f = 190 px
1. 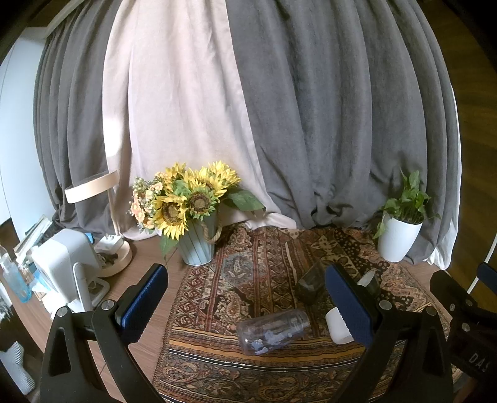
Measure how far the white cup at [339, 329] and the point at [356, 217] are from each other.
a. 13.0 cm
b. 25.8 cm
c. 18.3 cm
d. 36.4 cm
d.
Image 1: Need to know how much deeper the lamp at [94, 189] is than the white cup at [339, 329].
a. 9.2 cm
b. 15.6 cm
a.
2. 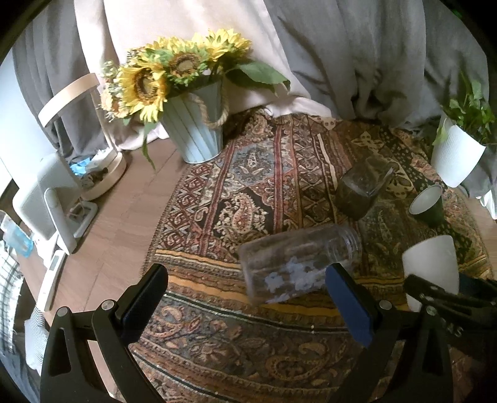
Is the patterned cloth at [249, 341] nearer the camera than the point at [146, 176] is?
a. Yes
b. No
a.
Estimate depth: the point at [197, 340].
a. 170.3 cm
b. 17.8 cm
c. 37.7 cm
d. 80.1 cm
b.
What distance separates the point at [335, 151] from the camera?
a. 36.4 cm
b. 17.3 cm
a.
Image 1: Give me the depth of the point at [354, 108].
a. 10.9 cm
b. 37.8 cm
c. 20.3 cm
b.
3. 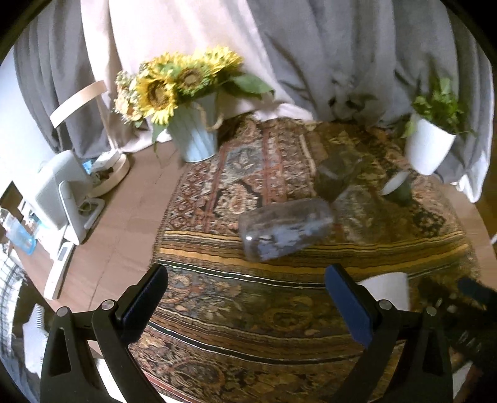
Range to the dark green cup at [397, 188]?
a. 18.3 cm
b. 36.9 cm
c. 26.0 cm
c.
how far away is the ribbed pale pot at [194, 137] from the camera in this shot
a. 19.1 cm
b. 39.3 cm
b.
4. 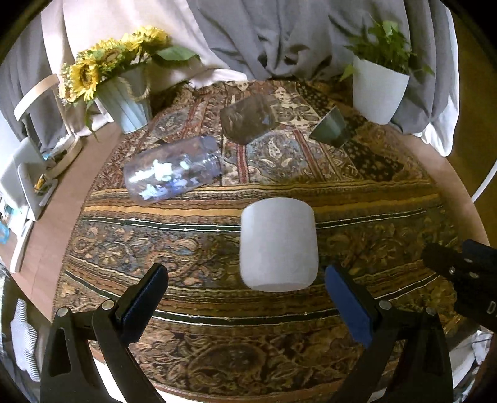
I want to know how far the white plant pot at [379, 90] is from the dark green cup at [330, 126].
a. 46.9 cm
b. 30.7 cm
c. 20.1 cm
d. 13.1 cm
c.
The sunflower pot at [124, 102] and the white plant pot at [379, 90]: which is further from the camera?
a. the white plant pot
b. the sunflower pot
b.
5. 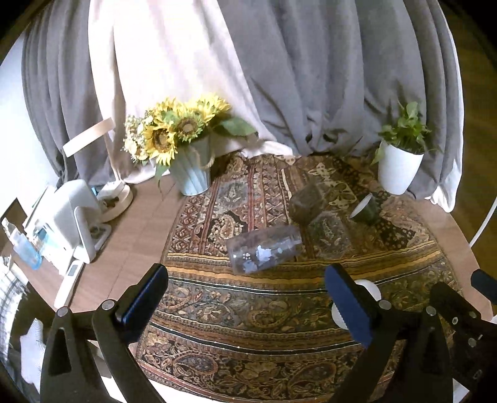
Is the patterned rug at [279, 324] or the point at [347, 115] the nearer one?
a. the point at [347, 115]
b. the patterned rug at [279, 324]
b.
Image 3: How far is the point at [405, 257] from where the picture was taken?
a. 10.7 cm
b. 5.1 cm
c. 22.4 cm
c.
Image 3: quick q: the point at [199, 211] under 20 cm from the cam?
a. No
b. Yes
a.
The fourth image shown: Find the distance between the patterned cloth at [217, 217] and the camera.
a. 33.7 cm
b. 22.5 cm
b.
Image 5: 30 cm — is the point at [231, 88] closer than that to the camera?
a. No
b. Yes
a.
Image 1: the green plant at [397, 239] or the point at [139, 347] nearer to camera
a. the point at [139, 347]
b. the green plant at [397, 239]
a.
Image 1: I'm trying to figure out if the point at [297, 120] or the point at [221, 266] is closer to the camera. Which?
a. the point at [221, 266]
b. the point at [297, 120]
b.
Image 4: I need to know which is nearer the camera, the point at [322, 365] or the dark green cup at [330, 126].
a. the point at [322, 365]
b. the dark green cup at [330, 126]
a.
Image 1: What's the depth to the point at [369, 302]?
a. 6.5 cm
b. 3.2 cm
a.
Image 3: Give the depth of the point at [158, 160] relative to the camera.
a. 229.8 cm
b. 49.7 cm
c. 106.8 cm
b.
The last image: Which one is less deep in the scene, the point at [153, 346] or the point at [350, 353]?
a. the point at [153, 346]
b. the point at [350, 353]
b.
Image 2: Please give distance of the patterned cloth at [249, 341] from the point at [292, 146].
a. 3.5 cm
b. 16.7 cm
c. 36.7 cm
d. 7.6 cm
c.
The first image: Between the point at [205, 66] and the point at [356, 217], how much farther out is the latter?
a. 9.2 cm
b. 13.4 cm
b.
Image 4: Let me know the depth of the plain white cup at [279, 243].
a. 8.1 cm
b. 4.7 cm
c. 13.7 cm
c.
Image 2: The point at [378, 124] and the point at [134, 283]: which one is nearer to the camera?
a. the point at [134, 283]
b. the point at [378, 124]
a.
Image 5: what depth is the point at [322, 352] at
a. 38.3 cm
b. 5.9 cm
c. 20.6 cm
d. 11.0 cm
c.
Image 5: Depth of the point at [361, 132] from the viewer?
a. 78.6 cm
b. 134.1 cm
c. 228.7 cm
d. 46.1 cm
d.
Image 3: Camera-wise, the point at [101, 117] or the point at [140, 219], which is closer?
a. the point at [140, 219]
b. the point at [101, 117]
a.
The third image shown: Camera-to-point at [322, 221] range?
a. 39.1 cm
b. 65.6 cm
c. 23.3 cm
c.
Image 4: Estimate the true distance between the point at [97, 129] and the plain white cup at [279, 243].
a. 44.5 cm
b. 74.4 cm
b.
